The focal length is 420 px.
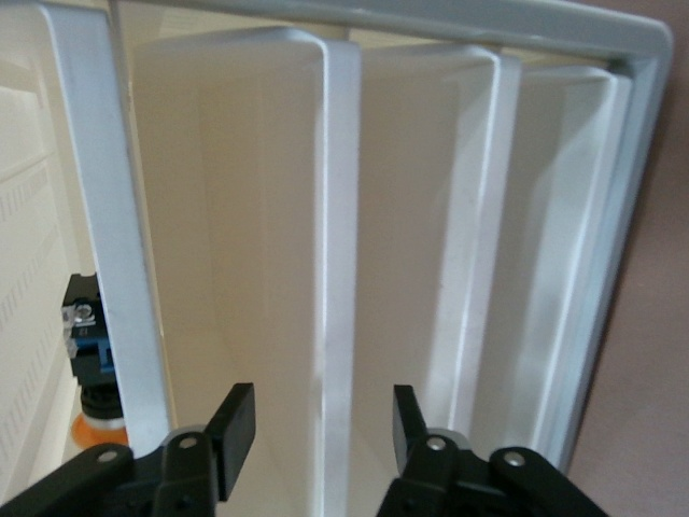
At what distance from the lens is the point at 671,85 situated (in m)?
0.187

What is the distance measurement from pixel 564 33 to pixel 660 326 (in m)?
0.144

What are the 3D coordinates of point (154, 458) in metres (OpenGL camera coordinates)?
(-0.054, -0.055, -0.116)

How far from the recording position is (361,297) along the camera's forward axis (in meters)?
0.244

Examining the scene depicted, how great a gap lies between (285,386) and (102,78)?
0.518 feet

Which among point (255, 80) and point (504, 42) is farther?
point (255, 80)

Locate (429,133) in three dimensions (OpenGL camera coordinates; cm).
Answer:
(3.6, 5.8, -18.5)

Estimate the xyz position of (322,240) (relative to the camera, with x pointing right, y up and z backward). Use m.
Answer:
(-0.009, 0.008, -0.141)

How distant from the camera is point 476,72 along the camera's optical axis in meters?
0.157

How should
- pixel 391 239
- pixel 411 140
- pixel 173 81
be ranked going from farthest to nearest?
pixel 173 81
pixel 391 239
pixel 411 140

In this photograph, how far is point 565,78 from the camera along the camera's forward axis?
18.4 centimetres

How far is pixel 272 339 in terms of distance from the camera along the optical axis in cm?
22.8

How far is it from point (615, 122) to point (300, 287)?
158 millimetres

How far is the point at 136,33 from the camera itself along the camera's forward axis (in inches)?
5.10

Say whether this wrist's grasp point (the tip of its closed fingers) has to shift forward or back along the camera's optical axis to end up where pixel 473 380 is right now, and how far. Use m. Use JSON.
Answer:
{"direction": "forward", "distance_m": 0.024}

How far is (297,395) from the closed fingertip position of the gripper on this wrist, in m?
0.034

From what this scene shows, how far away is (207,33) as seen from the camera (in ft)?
0.428

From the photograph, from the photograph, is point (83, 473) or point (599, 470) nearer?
point (83, 473)

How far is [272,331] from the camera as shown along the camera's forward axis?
226mm

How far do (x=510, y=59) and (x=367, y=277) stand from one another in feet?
0.426

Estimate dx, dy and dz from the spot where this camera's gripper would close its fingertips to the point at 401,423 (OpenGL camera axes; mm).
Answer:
(27, 11, 33)

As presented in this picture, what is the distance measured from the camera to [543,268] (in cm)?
22.8

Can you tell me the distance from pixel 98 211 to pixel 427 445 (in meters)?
0.110

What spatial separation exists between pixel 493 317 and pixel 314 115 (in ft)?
0.598

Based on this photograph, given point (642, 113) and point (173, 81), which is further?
point (173, 81)

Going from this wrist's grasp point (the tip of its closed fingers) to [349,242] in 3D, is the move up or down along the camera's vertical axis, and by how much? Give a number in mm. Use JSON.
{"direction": "up", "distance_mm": 69}

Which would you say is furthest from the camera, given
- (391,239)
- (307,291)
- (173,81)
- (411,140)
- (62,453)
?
(62,453)
